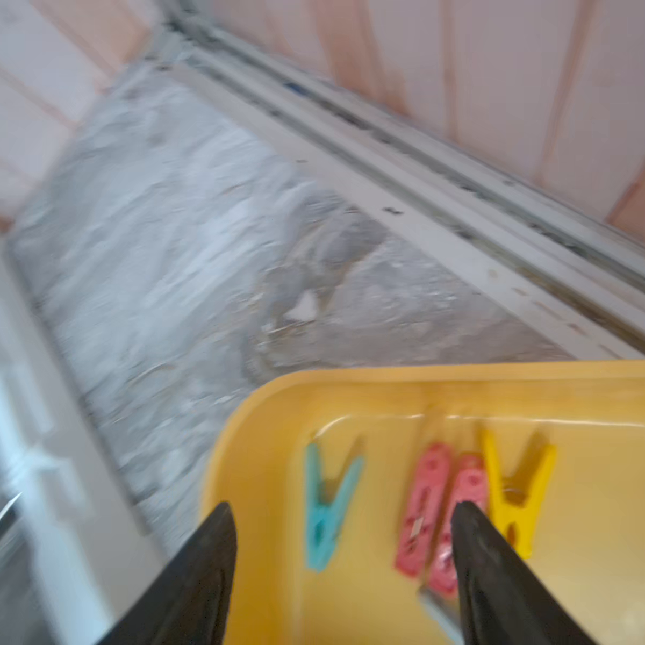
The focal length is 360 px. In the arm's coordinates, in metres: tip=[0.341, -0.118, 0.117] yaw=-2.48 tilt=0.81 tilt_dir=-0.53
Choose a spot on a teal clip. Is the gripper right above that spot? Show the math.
Teal clip: pixel (323, 514)
Where the gripper would land: (414, 481)
Error right in the picture ≈ -0.049 m
Error up in the picture ≈ -0.018 m
Picture right, in the arm's axes = (cos(yaw), sin(yaw)) = (cos(-2.48), sin(-2.48)) = (-0.789, -0.614)
Picture up, in the arm's axes = (-sin(yaw), cos(yaw)) = (0.614, -0.789)
Move = error right * picture right + error up * picture up = -0.049 * (-0.789, -0.614) + (-0.018) * (0.614, -0.789) = (0.028, 0.044) m
Goal = tip + move = (0.341, -0.118) + (0.028, 0.044) = (0.369, -0.074) m
Distance to move = sqrt(0.028^2 + 0.044^2) = 0.052 m
Lined up (within 0.02 m)? 0.052 >= 0.02, so no
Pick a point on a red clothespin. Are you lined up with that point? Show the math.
Red clothespin: pixel (435, 462)
Where the gripper would land: (414, 481)
Error right in the picture ≈ 0.010 m
Error up in the picture ≈ 0.008 m
Picture right, in the arm's axes = (cos(yaw), sin(yaw)) = (cos(-2.48), sin(-2.48)) = (-0.789, -0.614)
Picture up, in the arm's axes = (-sin(yaw), cos(yaw)) = (0.614, -0.789)
Move = error right * picture right + error up * picture up = 0.010 * (-0.789, -0.614) + 0.008 * (0.614, -0.789) = (-0.003, -0.012) m
Goal = tip + move = (0.341, -0.118) + (-0.003, -0.012) = (0.338, -0.130) m
Distance to move = sqrt((-0.003)^2 + (-0.012)^2) = 0.012 m
Lined up (within 0.02 m)? 0.012 < 0.02, so yes
